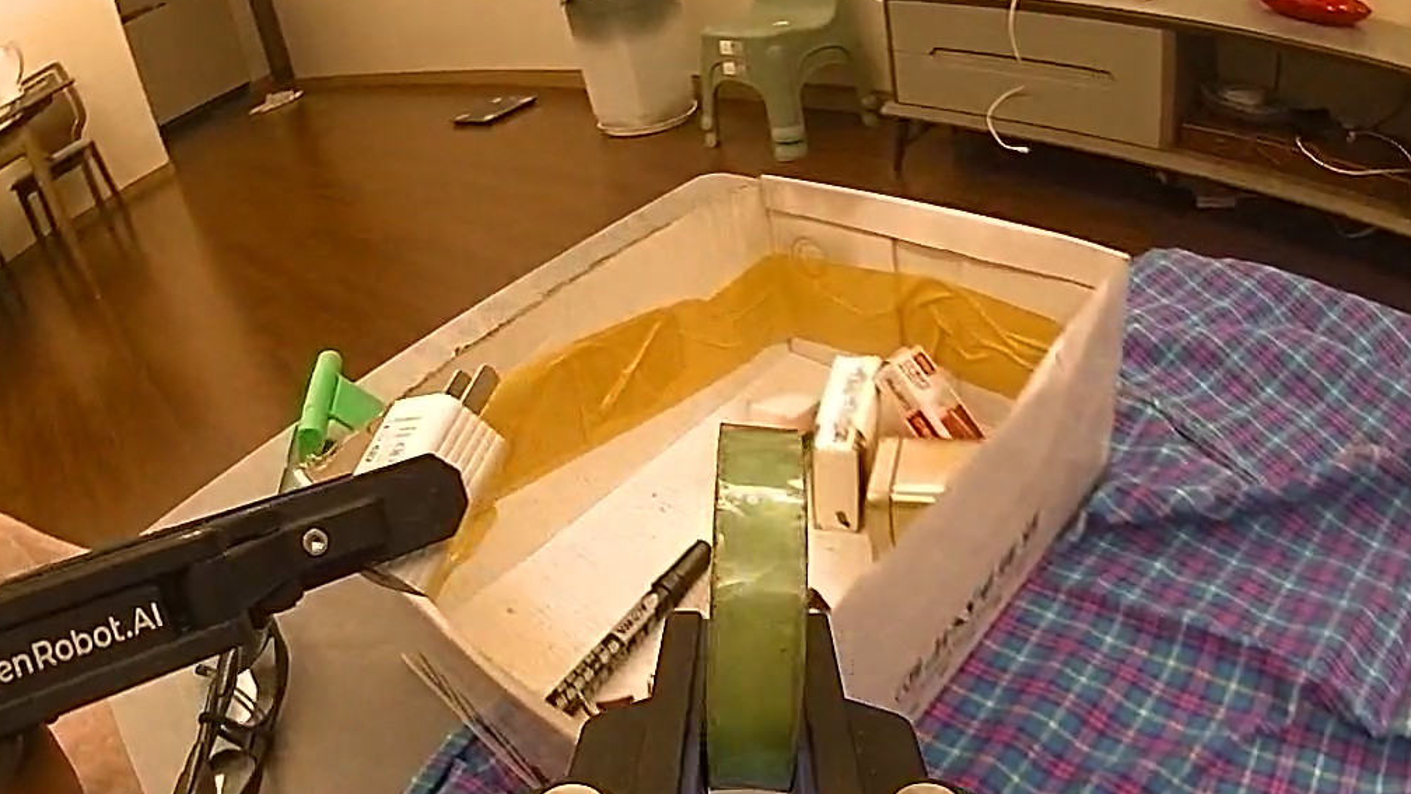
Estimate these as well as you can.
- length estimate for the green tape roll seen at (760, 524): 4.4 cm
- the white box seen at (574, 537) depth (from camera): 44.5 cm
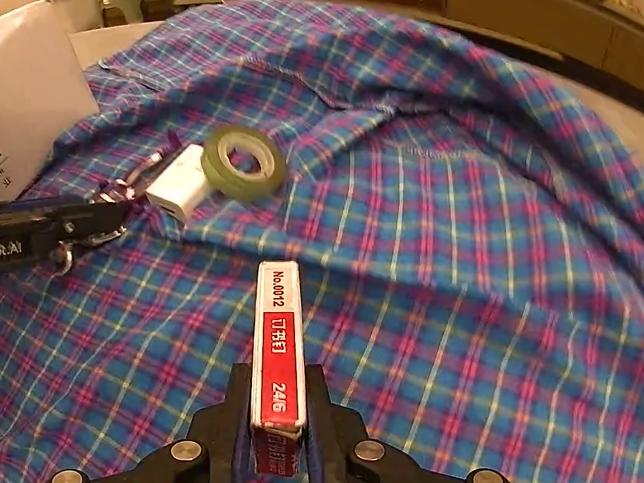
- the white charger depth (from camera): 20.2 cm
